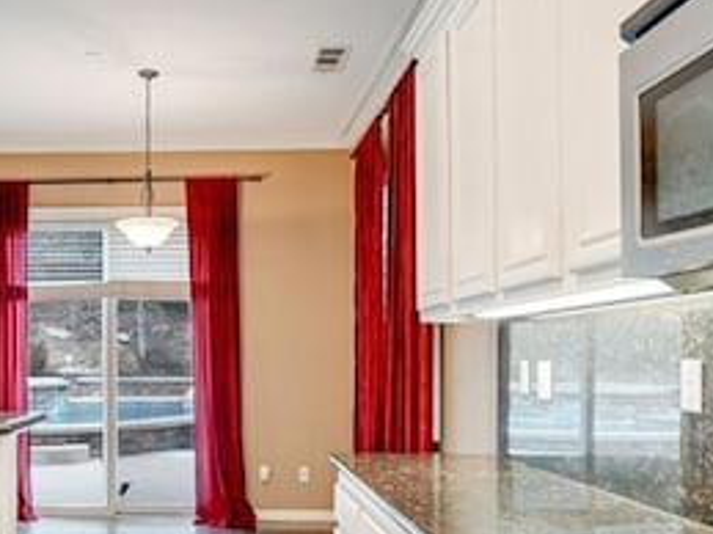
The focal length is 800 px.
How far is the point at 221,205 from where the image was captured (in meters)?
6.02

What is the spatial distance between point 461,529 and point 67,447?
4869 millimetres

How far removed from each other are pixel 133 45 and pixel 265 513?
351 centimetres

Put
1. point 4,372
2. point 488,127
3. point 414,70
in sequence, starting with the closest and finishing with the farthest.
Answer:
point 488,127, point 414,70, point 4,372

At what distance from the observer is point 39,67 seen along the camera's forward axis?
14.5ft

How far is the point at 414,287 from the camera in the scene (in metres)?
3.89

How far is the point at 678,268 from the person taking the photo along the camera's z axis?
149cm

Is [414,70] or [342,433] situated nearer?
[414,70]

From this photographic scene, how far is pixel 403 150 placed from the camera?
13.8ft

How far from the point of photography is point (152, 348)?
6.15 meters

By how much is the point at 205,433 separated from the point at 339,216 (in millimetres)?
1942

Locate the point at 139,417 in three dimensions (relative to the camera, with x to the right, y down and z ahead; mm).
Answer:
(-1723, 1187, 6080)

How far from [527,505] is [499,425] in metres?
1.15

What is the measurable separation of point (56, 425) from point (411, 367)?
3318 mm

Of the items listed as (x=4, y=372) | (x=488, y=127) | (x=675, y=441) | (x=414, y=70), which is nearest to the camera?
(x=675, y=441)

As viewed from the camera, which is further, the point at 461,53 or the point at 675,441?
the point at 461,53

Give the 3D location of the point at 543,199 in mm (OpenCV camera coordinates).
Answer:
(462, -163, 2263)

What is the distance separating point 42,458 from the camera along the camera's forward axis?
5.90 metres

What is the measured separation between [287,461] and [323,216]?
74.1 inches

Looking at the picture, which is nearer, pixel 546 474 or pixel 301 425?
pixel 546 474

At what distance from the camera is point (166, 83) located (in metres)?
4.85

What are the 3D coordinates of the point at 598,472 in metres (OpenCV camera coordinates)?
(0.70, 0.62, 2.54)

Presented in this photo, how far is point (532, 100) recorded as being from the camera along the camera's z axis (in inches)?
93.5
